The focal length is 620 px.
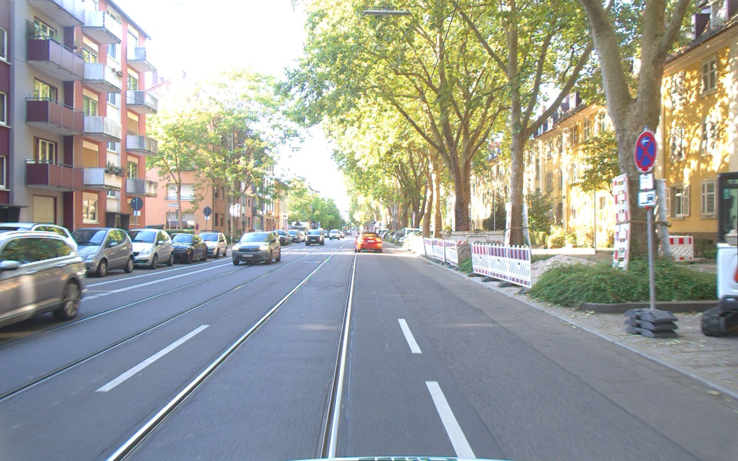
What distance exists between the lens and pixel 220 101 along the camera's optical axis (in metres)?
58.0

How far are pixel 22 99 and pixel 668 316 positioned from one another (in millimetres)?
28850

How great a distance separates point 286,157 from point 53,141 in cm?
4139

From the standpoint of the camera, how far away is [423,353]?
781cm

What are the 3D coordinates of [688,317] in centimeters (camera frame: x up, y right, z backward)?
(-154, 557, -1102)

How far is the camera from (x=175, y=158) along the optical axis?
2264 inches

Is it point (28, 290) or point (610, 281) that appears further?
point (610, 281)

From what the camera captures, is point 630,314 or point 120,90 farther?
point 120,90

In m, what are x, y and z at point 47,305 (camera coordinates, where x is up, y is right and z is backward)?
(-1.17, -5.13, -9.72)

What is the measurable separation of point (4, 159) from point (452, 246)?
20.5m

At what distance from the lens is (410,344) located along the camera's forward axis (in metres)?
8.43

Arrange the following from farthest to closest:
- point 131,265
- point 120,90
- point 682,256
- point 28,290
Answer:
point 120,90 → point 131,265 → point 682,256 → point 28,290

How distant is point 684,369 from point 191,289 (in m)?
12.4

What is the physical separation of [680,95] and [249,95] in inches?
1575

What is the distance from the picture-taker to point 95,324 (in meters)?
10.3

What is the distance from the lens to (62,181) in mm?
30345

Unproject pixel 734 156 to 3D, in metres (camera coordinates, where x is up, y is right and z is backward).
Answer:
(3.09, 16.53, -28.53)

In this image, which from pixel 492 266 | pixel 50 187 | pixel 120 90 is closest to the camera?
pixel 492 266

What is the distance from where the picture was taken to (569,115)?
4976 cm

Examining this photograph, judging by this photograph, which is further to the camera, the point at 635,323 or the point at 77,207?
the point at 77,207

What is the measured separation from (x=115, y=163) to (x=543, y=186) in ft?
128

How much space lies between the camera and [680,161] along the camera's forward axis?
33547mm

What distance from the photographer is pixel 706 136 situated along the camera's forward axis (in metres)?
31.3
